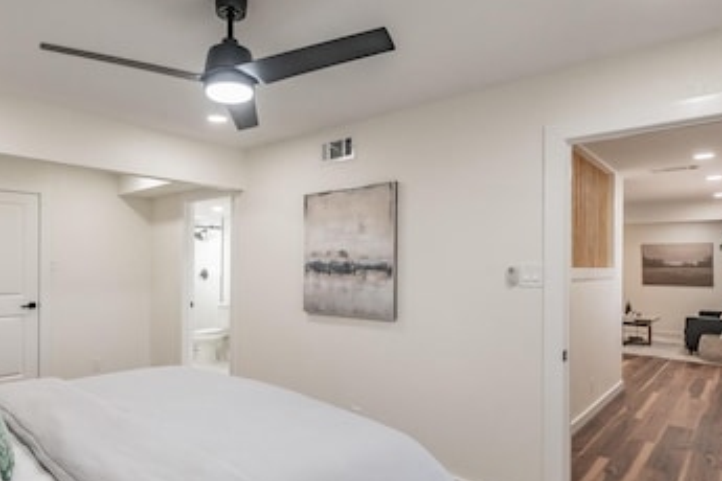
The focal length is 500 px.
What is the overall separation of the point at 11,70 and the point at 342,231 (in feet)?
7.47

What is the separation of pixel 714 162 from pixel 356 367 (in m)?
4.19

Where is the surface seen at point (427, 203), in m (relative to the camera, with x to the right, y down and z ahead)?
(0.39, -0.22, 3.36)

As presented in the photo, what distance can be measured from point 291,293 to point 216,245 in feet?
10.5

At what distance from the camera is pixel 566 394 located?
280 centimetres

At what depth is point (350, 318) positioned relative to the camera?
3679 mm

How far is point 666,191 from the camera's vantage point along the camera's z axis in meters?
7.56

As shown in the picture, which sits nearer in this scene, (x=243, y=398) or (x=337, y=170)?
(x=243, y=398)

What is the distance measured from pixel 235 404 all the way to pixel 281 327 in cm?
200

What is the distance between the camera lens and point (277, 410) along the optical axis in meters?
2.03

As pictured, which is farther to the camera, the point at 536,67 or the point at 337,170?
the point at 337,170

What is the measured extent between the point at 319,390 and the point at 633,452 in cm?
238

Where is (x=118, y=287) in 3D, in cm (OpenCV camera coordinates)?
(-259, 51, 492)

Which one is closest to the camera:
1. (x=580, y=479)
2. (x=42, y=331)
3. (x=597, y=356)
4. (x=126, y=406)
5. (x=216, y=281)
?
(x=126, y=406)

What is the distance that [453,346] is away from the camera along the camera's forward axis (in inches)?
126

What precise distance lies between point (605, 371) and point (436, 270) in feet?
9.94

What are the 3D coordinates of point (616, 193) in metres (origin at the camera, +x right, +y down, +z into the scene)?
(2.53, -0.44, 5.67)

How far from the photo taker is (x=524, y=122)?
3013 millimetres

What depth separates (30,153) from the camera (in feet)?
9.58

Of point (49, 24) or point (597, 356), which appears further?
point (597, 356)

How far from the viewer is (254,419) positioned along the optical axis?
6.23ft

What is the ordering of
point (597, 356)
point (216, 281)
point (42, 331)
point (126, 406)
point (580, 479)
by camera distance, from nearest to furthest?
point (126, 406)
point (580, 479)
point (42, 331)
point (597, 356)
point (216, 281)

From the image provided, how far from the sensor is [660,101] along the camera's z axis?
2627 mm
